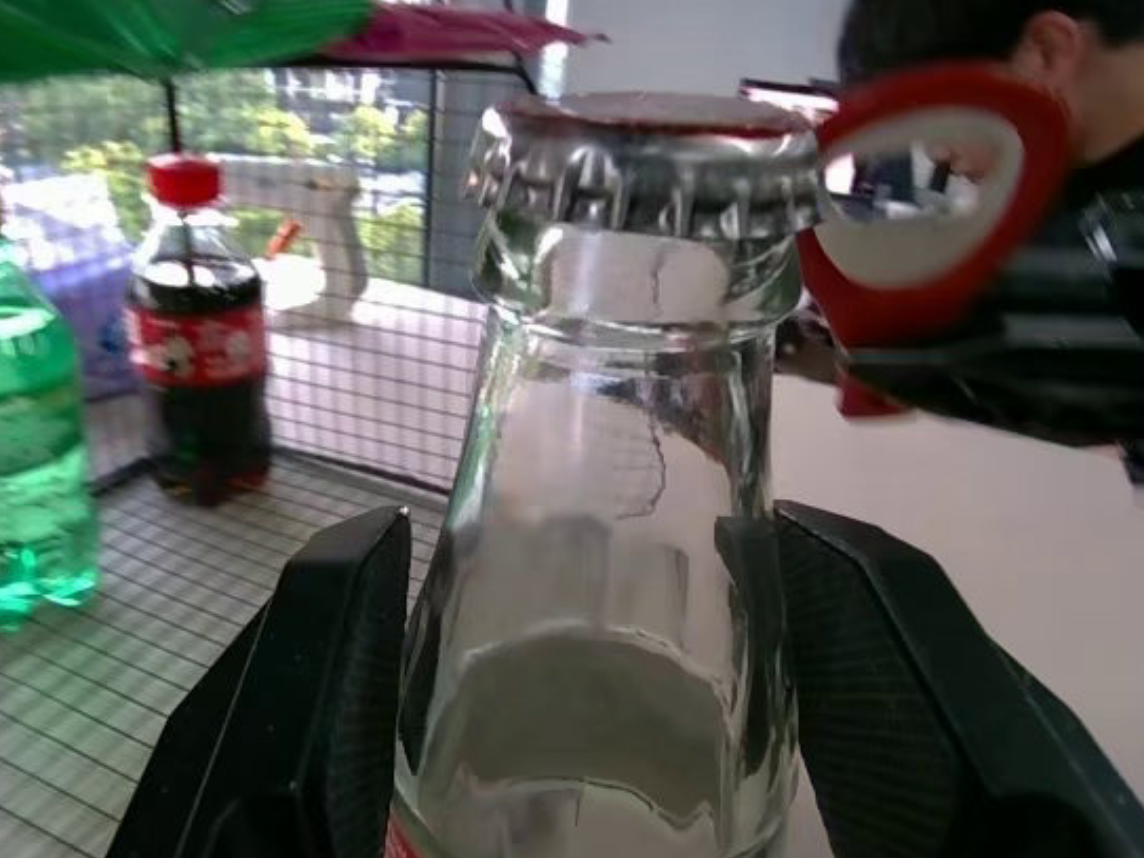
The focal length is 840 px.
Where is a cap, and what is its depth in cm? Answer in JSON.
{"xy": [696, 167], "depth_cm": 7.4}
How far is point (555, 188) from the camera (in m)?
0.076
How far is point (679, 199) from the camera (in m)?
0.075
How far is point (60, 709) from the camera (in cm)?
28.1
